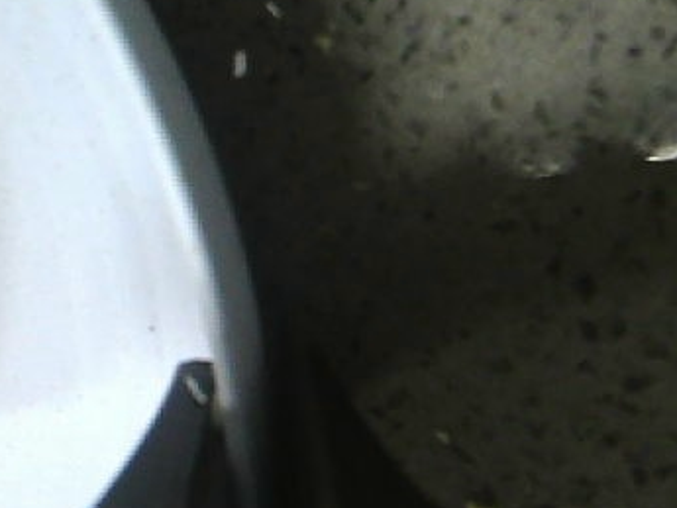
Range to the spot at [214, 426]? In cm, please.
about 9.6 centimetres
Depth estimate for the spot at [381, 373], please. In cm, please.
about 12.6 centimetres
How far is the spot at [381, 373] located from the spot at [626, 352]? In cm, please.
about 3.0 centimetres
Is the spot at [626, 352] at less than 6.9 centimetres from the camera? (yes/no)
no
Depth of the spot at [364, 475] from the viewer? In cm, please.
about 8.8 centimetres
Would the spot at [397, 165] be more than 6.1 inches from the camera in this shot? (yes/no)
no
